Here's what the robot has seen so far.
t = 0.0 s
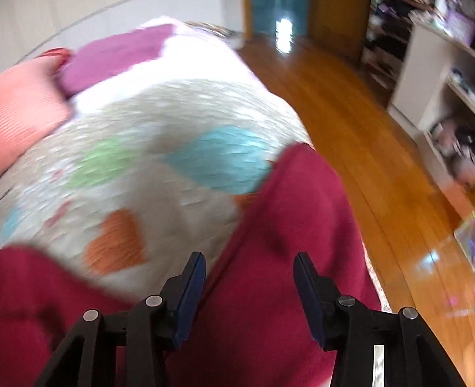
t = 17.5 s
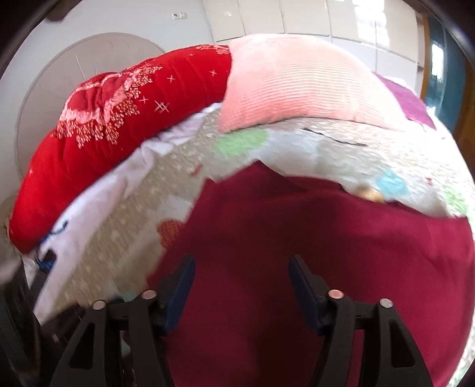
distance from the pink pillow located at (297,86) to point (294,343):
35.1 centimeters
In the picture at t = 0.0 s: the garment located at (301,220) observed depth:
15.2 centimeters
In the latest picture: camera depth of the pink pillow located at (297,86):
25.3 centimeters
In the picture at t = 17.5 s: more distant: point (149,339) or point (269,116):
point (269,116)
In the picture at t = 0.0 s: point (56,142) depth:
24.1 centimeters
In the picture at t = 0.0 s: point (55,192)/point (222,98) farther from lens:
point (222,98)
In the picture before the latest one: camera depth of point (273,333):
10.8 centimeters
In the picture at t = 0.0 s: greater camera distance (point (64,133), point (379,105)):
point (379,105)
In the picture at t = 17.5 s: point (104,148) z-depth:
29.7 centimeters
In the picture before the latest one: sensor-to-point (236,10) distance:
167.4 centimeters
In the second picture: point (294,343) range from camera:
10.8 centimeters
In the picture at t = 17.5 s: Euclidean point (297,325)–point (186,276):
9.2 centimeters
